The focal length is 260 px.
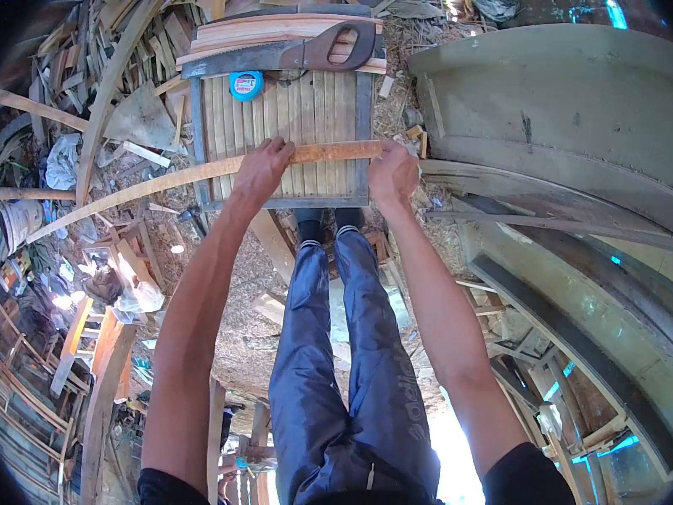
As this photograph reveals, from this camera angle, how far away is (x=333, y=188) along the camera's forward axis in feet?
1.593

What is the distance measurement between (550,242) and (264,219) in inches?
35.31

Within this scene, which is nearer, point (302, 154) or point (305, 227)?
point (302, 154)

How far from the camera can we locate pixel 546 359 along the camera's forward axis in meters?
1.075

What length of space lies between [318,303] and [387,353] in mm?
256

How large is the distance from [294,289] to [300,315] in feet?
0.326

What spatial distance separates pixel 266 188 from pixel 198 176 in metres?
0.194

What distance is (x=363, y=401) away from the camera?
43.0 centimetres

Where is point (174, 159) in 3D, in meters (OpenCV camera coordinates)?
(-0.585, -0.337, 0.750)

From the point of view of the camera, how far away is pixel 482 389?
205mm

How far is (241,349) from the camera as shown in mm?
1320

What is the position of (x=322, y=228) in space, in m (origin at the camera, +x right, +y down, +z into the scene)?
(-0.050, -0.084, 0.889)

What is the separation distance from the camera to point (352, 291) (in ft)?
2.088

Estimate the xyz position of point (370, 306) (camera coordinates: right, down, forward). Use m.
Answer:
(0.076, 0.121, 0.564)

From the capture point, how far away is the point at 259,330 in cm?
119.1

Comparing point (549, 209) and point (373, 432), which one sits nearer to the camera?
point (373, 432)

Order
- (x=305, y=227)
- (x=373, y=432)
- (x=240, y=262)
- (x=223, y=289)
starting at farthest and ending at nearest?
(x=240, y=262) → (x=305, y=227) → (x=373, y=432) → (x=223, y=289)

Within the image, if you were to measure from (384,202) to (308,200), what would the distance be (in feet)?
0.645

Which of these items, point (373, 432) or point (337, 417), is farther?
point (337, 417)

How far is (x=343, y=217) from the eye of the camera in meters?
0.806

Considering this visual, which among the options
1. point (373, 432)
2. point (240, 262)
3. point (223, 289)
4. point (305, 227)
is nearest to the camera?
point (223, 289)

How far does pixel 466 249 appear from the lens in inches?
37.48

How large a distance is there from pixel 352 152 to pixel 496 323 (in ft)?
3.292
